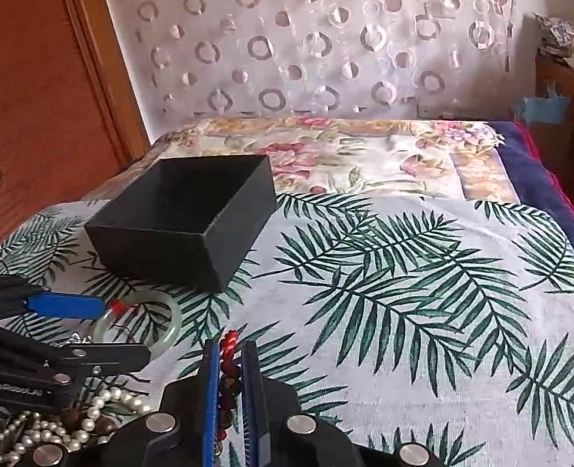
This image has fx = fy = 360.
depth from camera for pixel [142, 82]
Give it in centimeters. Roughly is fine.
212cm or so.
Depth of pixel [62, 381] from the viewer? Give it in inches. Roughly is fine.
That's 5in.
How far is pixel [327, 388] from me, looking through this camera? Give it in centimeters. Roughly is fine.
It's 19cm away.
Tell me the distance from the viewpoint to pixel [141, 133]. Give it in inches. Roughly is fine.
Approximately 88in.
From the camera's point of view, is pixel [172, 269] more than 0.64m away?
No.
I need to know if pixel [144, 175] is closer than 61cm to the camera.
Yes.
